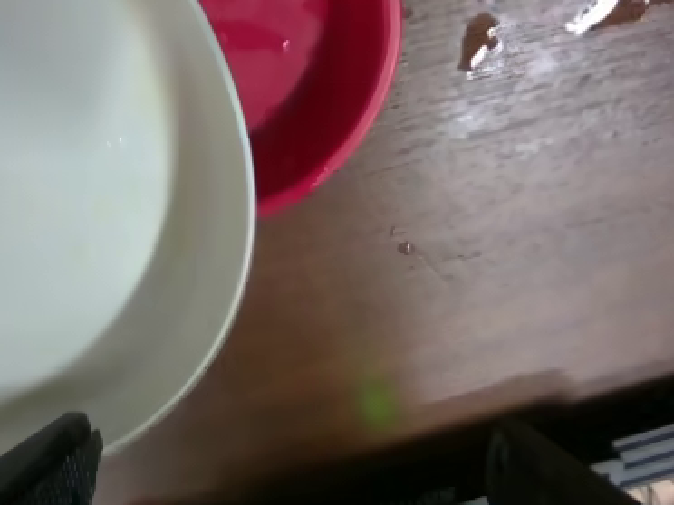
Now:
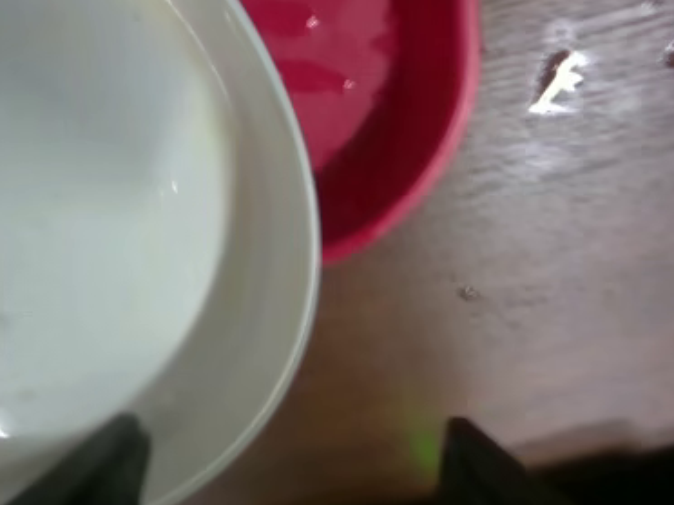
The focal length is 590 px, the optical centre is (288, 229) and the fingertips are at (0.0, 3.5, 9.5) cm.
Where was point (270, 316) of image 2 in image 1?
[213, 262]
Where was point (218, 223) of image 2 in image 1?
[162, 178]
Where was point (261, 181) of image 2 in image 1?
[202, 134]
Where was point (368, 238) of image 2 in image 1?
[307, 191]
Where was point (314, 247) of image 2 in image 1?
[251, 199]
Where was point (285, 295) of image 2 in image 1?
[226, 241]
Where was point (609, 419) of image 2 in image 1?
[543, 369]
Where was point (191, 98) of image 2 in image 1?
[132, 54]
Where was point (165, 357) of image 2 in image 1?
[118, 308]
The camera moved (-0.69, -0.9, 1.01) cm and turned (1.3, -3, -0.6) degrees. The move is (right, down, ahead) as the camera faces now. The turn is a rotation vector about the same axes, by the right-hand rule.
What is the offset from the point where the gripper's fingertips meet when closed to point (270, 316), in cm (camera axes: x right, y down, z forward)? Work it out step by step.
Same point in image 1: (213, 262)
Lens distortion: small
With the camera's turn undone = (213, 262) rotated by (-1.3, 3, 0.6) degrees = (244, 275)
Shift in y = 275 − 316 = -41 px
Pixels from centre = 275 − 229 = 46 px
Depth = (focal length × move down − pixels from centre × move ahead) / shift = (590 × (-0.9) − 46 × 1.01) / (-41) = (-531 − 46.46) / (-41) = -577.46 / (-41) = 14.1 cm
Right of the camera = (x − centre x) × depth / focal length = (270 − 288) × 14.1 / 590 = -0.4 cm
Down from the camera = (y − centre y) × depth / focal length = (316 − 229) × 14.1 / 590 = 2.1 cm
Offset = (right, down, depth) − fingertips = (-0.4, 2.1, 14.1) − (0.0, 3.5, 9.5) = (-0.4, -1.4, 4.6) cm
If I closed now, would that point be between the fingertips? no
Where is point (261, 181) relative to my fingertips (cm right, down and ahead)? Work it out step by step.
Same point in image 1: (202, 134)
Lens distortion: small
With the camera's turn undone = (202, 134) rotated by (-1.3, 3, 0.6) degrees = (234, 148)
Shift in y = 148 − 181 = -33 px
Pixels from centre = 148 − 229 = -81 px
Depth = (focal length × move down − pixels from centre × move ahead) / shift = (590 × (-0.9) − (-81) × 1.01) / (-33) = (-531 − (-81.81)) / (-33) = -449.19 / (-33) = 13.6 cm
Right of the camera = (x − centre x) × depth / focal length = (261 − 288) × 13.6 / 590 = -0.6 cm
Down from the camera = (y − centre y) × depth / focal length = (181 − 229) × 13.6 / 590 = -1.1 cm
Offset = (right, down, depth) − fingertips = (-0.6, -1.1, 13.6) − (0.0, 3.5, 9.5) = (-0.6, -4.6, 4.1) cm
If I closed now, would that point be between the fingertips? no
